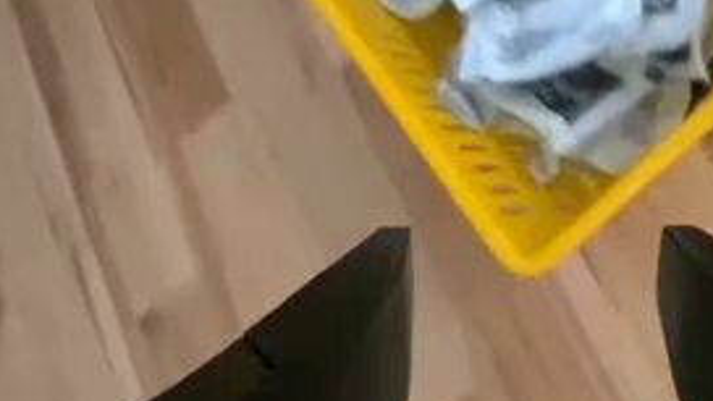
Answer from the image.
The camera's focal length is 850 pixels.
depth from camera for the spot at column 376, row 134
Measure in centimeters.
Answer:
29.3 cm.
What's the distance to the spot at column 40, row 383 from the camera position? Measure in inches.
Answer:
14.8 in.
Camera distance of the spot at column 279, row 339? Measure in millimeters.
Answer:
76 mm.
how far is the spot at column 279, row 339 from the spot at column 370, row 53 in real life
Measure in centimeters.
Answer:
15.9 cm.
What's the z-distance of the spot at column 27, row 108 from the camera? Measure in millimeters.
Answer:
396 mm.
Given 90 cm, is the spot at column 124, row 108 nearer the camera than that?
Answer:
Yes.
